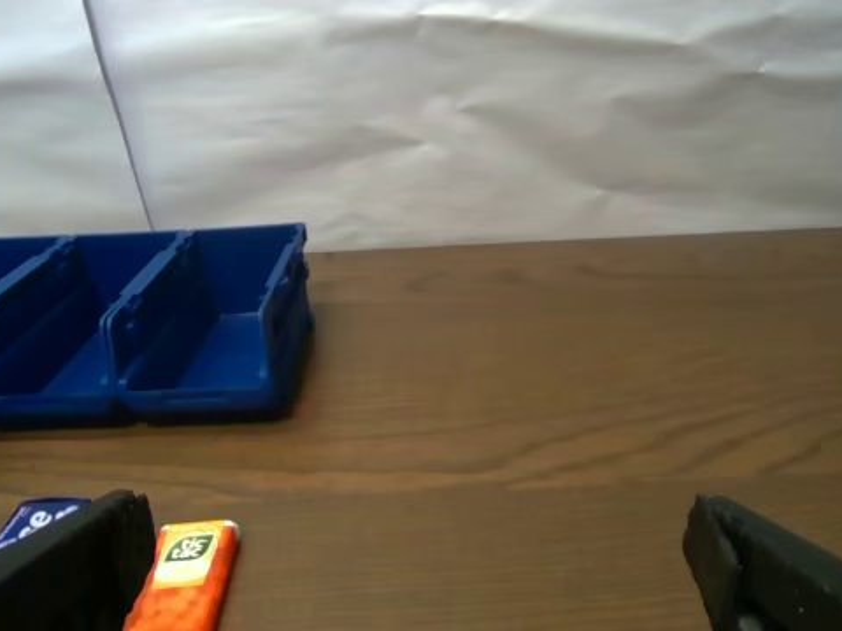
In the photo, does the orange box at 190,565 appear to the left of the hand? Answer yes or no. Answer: yes
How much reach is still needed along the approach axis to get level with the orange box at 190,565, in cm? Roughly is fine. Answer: 10 cm
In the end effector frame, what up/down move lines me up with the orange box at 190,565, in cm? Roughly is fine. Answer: 15 cm down
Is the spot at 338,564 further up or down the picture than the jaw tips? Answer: down
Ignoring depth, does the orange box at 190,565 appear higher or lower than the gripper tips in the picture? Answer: lower
